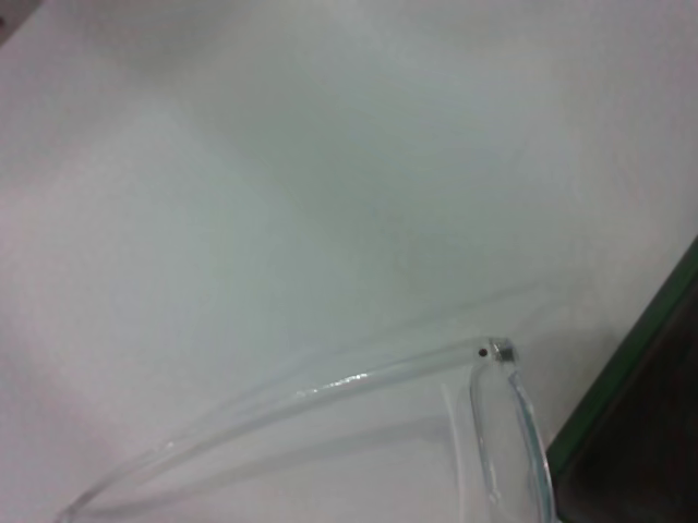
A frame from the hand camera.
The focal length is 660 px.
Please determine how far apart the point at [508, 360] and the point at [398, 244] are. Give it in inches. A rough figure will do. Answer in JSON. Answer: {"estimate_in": 2}
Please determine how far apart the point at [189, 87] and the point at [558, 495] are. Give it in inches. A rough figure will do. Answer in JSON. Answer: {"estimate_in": 7}
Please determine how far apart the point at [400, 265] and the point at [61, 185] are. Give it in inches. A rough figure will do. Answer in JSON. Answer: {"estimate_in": 5}
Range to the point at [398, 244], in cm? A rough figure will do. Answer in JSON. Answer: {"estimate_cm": 23}
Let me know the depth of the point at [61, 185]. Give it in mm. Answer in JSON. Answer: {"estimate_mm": 222}
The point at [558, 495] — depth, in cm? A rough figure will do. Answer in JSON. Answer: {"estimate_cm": 21}
